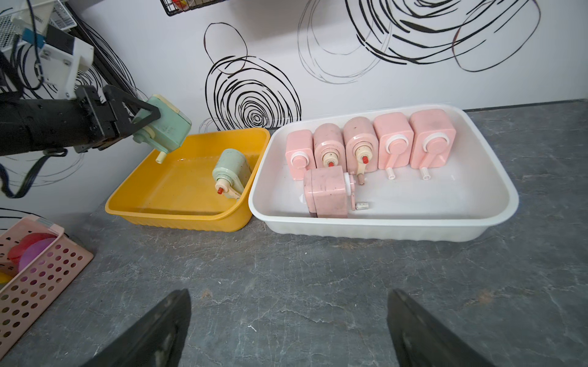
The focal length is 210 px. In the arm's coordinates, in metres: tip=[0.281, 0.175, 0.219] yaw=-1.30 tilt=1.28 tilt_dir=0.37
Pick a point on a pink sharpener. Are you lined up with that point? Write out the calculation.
Pink sharpener: at (433, 129)
Where the gripper would land, going straight down: (344, 366)
Gap right in the picture ~ 0.198 m
Gap up in the picture ~ 0.256 m
Picture right, in the arm's axes = (cos(yaw), sin(yaw)) = (cos(-1.30), sin(-1.30)) = (0.267, -0.964)
Picture up, in the arm's axes = (-sin(yaw), cos(yaw)) = (0.964, 0.267)
Move = gap right * picture right + gap up * picture up = 0.198 * (0.267, -0.964) + 0.256 * (0.964, 0.267) = (0.300, -0.123) m
Target = tip + move = (0.281, 0.175) + (0.300, -0.123) = (0.581, 0.052) m
Length of the move = sqrt(0.300**2 + (-0.123)**2) = 0.324 m
Lined up (within 0.02 m)? 0.324 >= 0.02, so no
